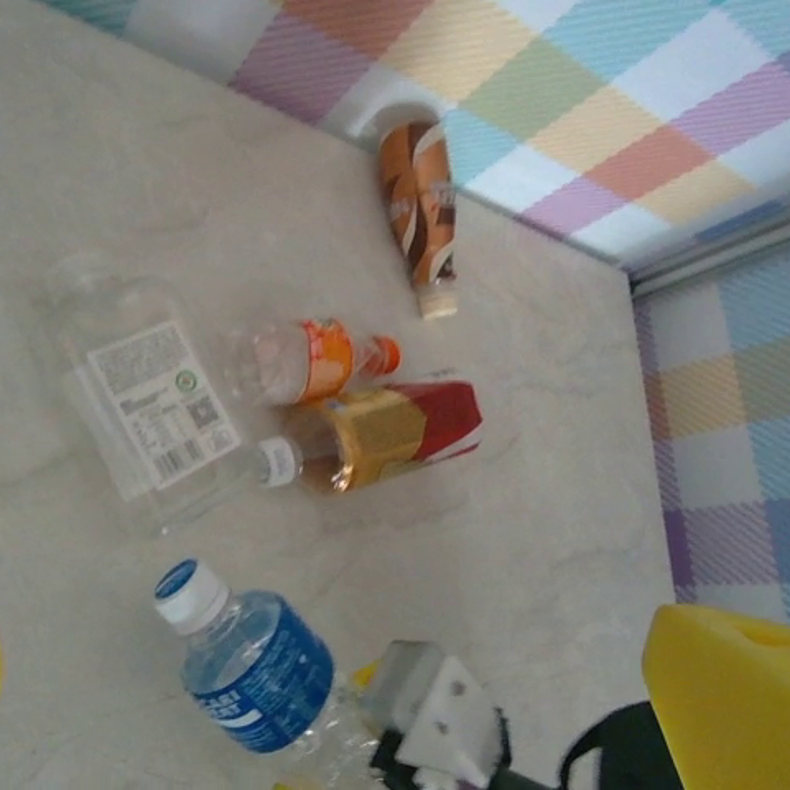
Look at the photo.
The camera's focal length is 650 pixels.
(1) To move the white cap at pixel (x=190, y=593) to the centre of the picture, should it be slid left or right?
Solution: right
(2) If the photo were rotated a quarter turn clockwise, would the white cap at pixel (x=190, y=593) end up nearer the bottom or top?
Solution: top
(3) In a per-half count of items, which half's total, left or right, does the bottle at pixel (x=255, y=670) add to?
Solution: left
